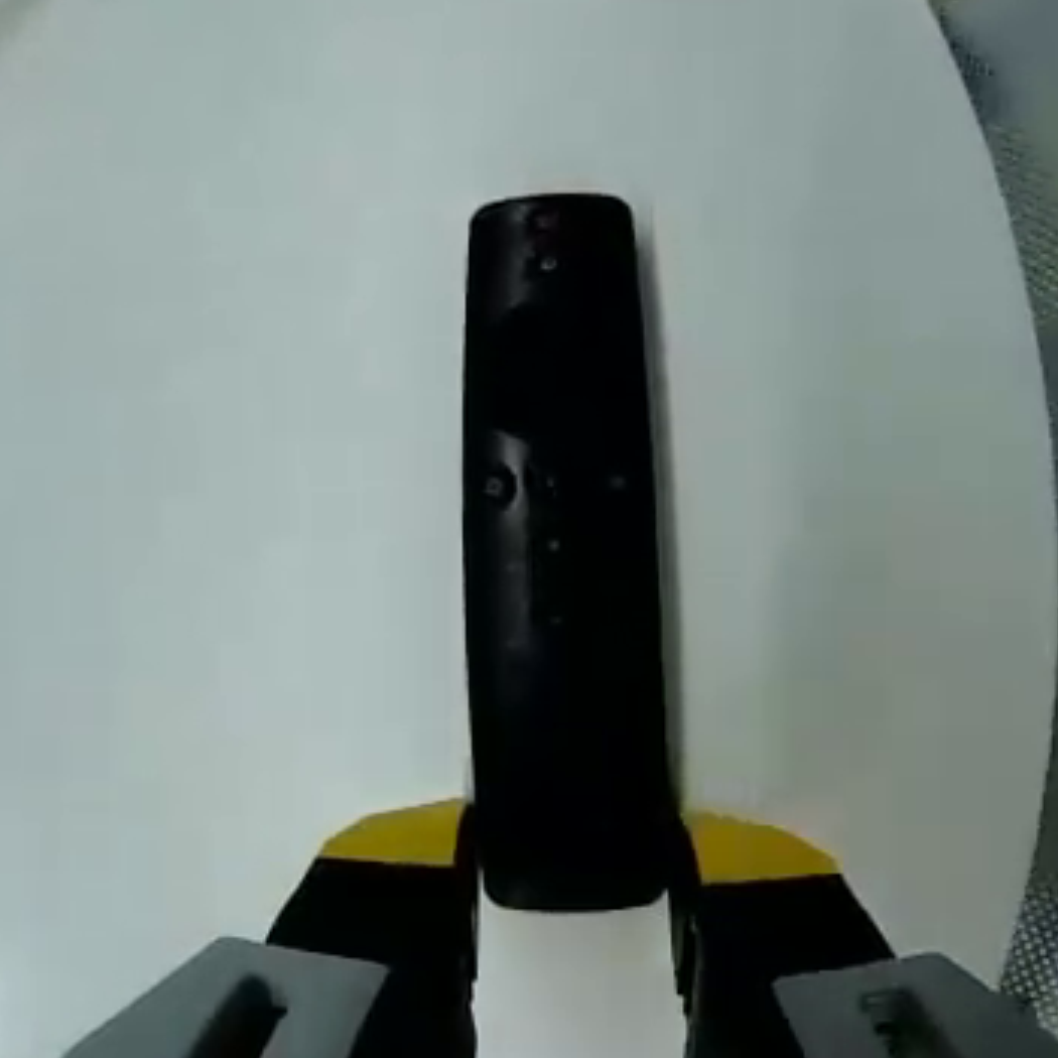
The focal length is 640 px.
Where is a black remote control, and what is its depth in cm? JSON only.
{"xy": [575, 823], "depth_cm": 10.3}
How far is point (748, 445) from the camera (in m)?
0.132
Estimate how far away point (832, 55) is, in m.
0.153
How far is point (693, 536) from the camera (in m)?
0.129
